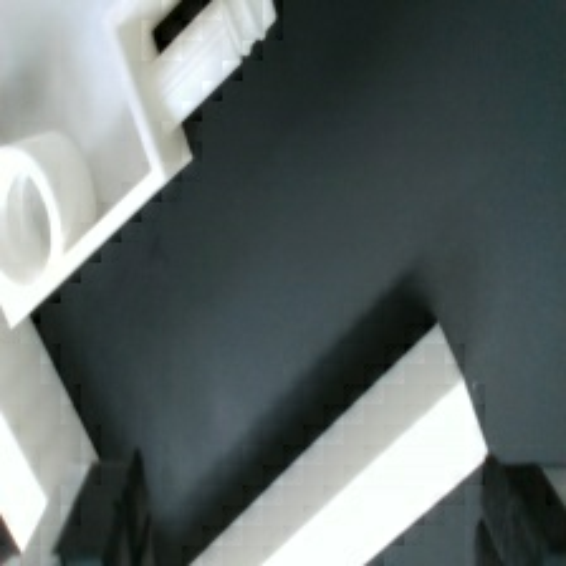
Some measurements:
What's the as-the-crow-flies distance from pixel (213, 372) to pixel (36, 72), in centimetres? Number only.
=> 9.9
Distance of pixel (102, 54) from the lens, in centimetres? Number only.
=> 15.6
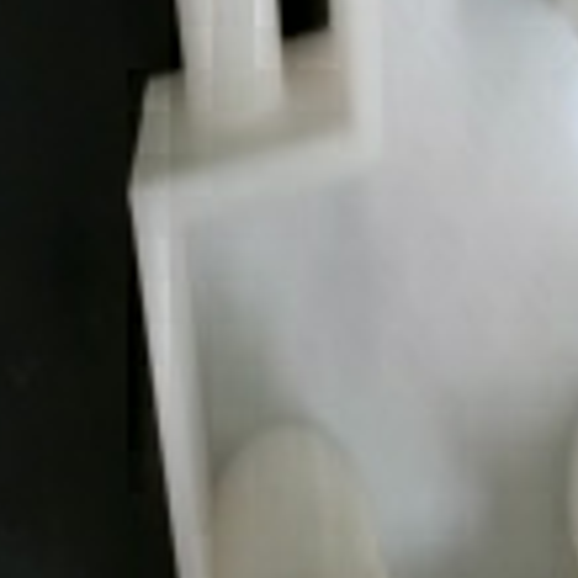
What's the as-the-crow-flies distance from pixel (278, 172) to pixel (410, 135), in centimetres? Number only.
=> 3.4
Distance of pixel (368, 299) from the lens, in centimetres? Number only.
=> 15.2
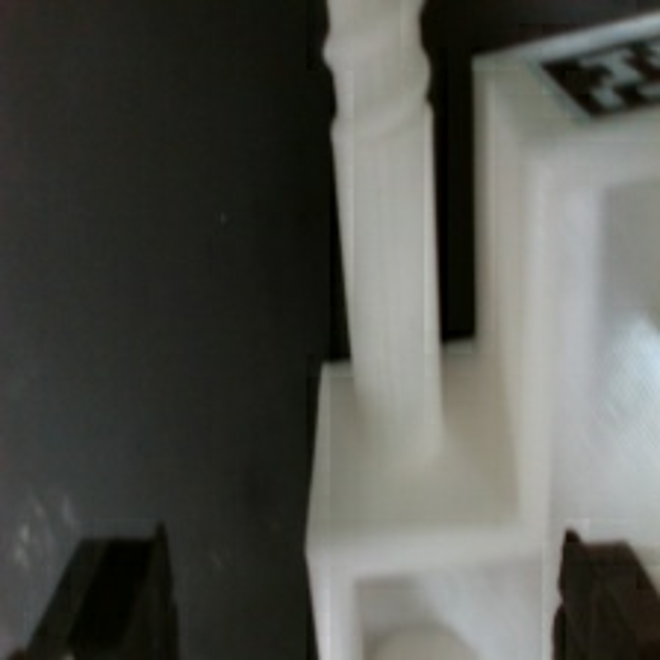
What's the as-the-crow-flies distance from pixel (89, 195) to pixel (505, 534), in centimetres? Number only.
=> 8.3
Distance of pixel (449, 481) from the lens, in centimetres? Number only.
=> 8.0
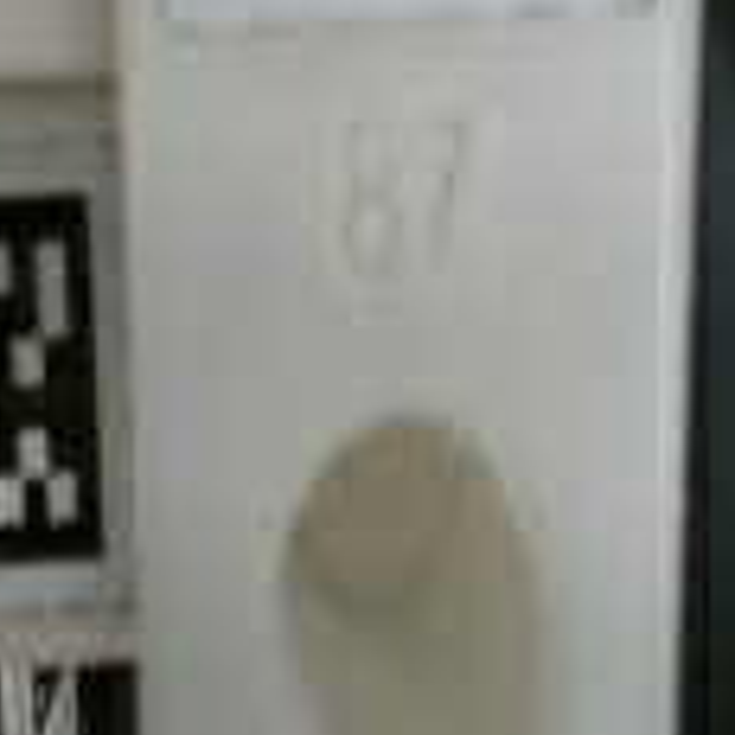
What's the as-the-crow-flies distance from pixel (731, 380) to pixel (725, 495), in centimetres? Number only.
=> 1.3
Distance of pixel (725, 495) from the lens, in centimetres? Number only.
=> 20.1
